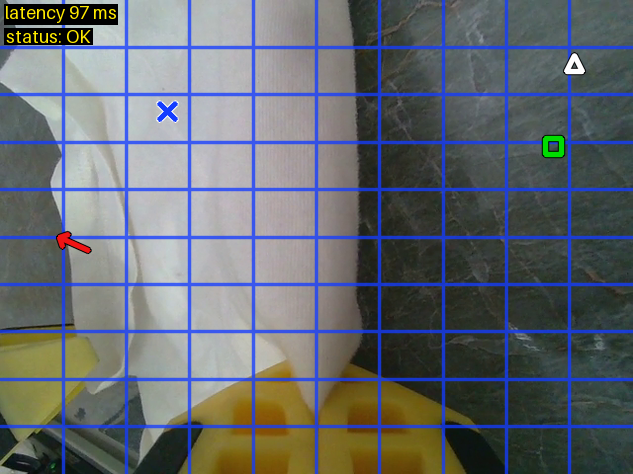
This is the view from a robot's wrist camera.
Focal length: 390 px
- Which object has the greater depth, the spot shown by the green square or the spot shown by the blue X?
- The spot shown by the blue X.
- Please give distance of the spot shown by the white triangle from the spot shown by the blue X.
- 12.4 cm.
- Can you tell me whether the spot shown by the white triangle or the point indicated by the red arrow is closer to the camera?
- The spot shown by the white triangle.
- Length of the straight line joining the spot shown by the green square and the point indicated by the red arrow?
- 29.7 cm.
